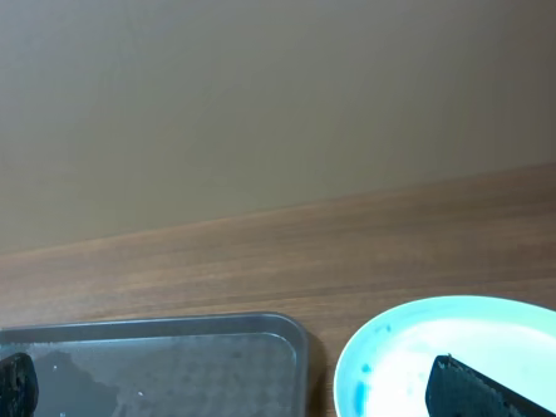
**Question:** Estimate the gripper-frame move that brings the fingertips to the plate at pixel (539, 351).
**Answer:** 21.4 centimetres right, 12.6 centimetres down and 15.0 centimetres forward.

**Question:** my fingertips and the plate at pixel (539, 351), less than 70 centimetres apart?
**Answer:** Yes.

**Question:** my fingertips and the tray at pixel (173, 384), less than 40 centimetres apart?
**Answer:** Yes.

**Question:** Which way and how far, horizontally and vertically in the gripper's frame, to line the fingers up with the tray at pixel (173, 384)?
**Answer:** 5.1 centimetres left and 19.9 centimetres down.

